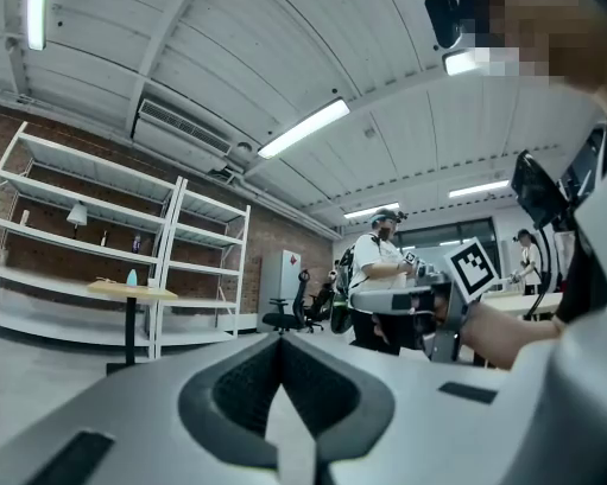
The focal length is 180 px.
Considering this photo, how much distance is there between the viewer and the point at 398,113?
6.163ft

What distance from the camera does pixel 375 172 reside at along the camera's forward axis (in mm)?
3087

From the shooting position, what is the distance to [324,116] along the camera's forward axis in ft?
5.282

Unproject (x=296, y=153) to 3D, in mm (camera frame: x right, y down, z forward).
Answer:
(-93, -1415, 2677)

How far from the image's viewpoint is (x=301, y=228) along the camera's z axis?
4661 mm

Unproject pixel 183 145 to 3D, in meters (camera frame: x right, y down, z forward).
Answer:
(-1.550, -1.307, 1.887)

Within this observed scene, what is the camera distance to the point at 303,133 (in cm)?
181.3

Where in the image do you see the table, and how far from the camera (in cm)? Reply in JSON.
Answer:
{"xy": [130, 292], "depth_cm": 81.1}

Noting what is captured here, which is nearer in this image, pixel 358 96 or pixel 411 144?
pixel 358 96

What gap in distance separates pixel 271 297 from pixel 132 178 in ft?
8.617

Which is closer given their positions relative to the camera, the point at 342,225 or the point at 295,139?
the point at 295,139

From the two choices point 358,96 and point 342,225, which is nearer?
point 358,96

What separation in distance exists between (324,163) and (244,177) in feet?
4.536

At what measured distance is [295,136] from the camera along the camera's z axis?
185.5cm

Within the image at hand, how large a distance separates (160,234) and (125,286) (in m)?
1.009

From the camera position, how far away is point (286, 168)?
9.978 feet

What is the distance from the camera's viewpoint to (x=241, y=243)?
91.30 inches

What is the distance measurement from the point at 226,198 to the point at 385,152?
276.5 cm
